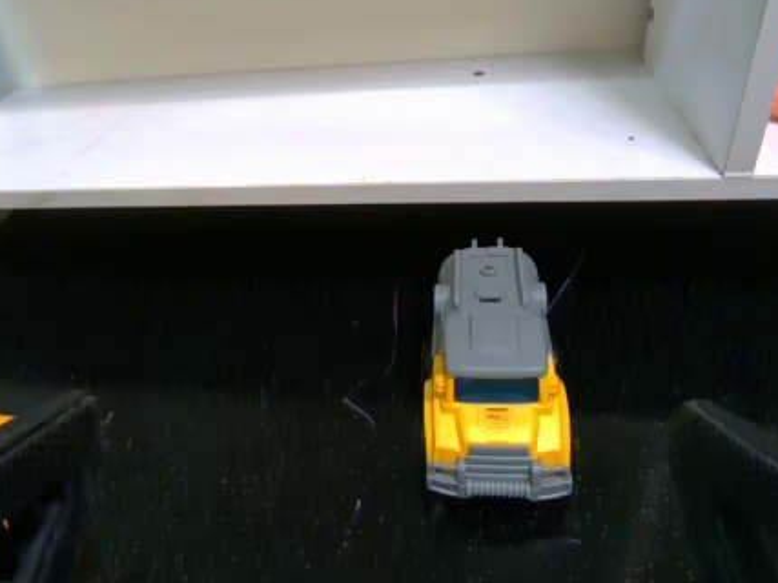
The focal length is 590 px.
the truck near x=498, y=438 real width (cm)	5.2
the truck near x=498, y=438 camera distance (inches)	8.8
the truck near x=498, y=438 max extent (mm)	108
